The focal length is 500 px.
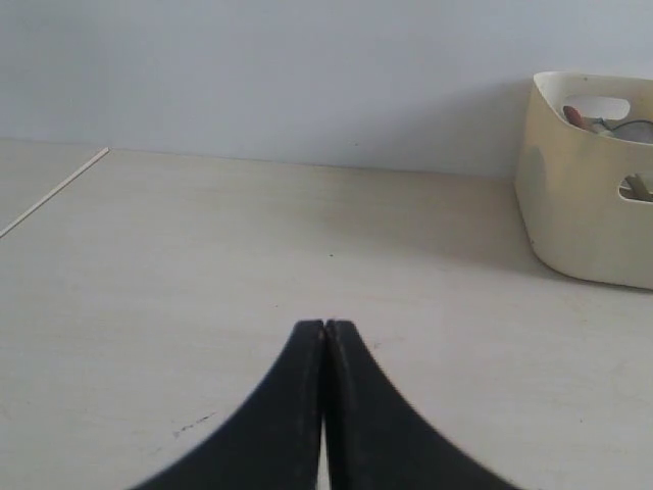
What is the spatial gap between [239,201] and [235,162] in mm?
115

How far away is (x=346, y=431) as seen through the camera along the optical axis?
0.074 metres

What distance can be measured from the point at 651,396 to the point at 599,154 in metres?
0.185

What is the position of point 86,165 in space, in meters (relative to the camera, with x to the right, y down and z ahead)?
(-0.310, -0.073, 0.659)

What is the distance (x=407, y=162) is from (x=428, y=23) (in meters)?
0.174

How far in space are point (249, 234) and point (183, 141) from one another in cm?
23.7

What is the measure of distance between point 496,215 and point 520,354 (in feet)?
0.737

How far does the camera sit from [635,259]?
1.462 feet

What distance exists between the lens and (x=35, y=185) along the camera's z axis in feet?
1.986

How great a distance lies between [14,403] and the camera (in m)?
0.334

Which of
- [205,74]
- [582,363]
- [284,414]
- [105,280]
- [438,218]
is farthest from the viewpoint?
[205,74]

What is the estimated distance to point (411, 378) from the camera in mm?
362

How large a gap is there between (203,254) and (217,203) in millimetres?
106

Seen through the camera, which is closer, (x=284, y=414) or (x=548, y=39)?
(x=284, y=414)

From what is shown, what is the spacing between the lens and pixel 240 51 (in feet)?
2.032

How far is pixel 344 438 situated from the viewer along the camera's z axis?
76 millimetres

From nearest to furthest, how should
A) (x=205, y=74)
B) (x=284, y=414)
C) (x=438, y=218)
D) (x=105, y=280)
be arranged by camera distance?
1. (x=284, y=414)
2. (x=105, y=280)
3. (x=438, y=218)
4. (x=205, y=74)

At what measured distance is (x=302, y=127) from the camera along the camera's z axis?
26.01 inches

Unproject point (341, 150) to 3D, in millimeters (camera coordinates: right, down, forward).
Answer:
(22, -96, 671)

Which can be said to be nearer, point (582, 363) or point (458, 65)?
point (582, 363)

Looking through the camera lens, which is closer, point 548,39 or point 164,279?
point 164,279

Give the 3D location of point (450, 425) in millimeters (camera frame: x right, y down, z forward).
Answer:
(82, 132, 329)

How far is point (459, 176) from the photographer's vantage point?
66.8 cm
